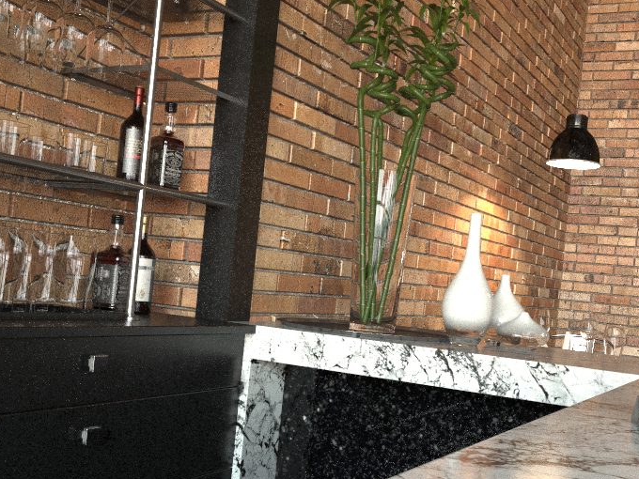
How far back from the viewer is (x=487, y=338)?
2.57 meters

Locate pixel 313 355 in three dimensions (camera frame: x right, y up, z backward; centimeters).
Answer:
(-2, -33, -238)

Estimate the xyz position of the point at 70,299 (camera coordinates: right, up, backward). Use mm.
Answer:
(-623, -151, -2142)

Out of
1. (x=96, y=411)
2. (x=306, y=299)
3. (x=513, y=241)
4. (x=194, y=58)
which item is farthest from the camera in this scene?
(x=513, y=241)

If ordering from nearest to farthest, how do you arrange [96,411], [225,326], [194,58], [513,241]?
1. [96,411]
2. [225,326]
3. [194,58]
4. [513,241]

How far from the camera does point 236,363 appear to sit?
248 cm

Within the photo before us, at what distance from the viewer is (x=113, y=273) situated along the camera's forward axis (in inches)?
93.7

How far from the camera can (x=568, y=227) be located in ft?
20.3

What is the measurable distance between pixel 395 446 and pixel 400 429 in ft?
0.18

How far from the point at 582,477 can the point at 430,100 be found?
2.10 meters

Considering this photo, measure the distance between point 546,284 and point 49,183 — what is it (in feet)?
13.5

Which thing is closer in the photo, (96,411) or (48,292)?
(96,411)

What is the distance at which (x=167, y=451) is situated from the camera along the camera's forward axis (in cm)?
223

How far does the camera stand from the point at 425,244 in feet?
12.6

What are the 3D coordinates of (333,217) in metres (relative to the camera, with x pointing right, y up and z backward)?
(0.05, 0.08, -3.11)

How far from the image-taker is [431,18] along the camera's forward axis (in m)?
2.96

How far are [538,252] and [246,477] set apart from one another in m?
3.56

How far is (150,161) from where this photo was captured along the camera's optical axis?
2577 mm

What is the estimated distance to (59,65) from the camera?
7.48 feet

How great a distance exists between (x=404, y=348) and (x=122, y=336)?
0.73 metres

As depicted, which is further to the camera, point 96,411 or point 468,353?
point 468,353

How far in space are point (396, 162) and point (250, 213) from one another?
1.10 meters

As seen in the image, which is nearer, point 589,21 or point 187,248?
point 187,248
